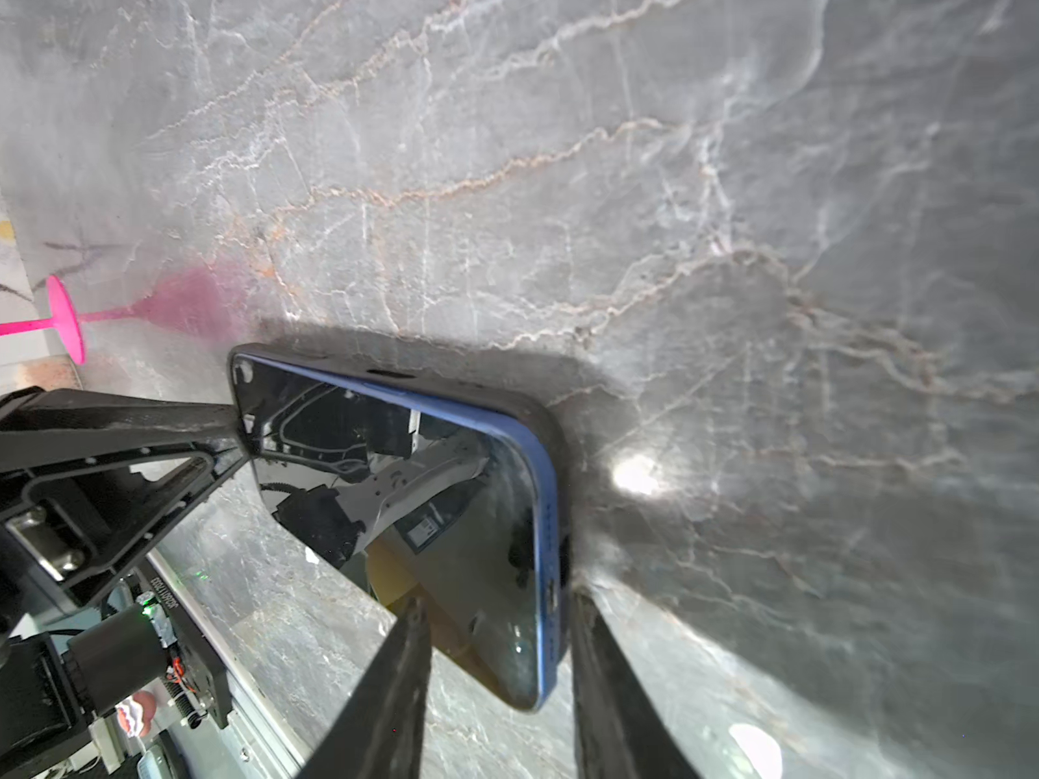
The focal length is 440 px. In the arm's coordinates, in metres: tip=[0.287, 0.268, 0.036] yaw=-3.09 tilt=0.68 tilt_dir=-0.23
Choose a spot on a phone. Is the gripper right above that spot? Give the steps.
Phone: at (408, 469)
Going straight down, the gripper lands at: (516, 597)
Offset right in the image ≈ -0.033 m
Offset up in the image ≈ 0.021 m
Image right, in the arm's axes = (cos(yaw), sin(yaw)) = (cos(-3.09), sin(-3.09)) = (-0.999, -0.052)
Image up, in the arm's axes = (-sin(yaw), cos(yaw)) = (0.052, -0.999)
Move = offset right * image right + offset up * image up = -0.033 * (-0.999, -0.052) + 0.021 * (0.052, -0.999) = (0.034, -0.019) m
Goal = tip + move = (0.287, 0.268) + (0.034, -0.019) = (0.321, 0.249) m
Distance to move = sqrt(0.034^2 + (-0.019)^2) = 0.039 m
Lined up (within 0.02 m)? 0.039 >= 0.02, so no
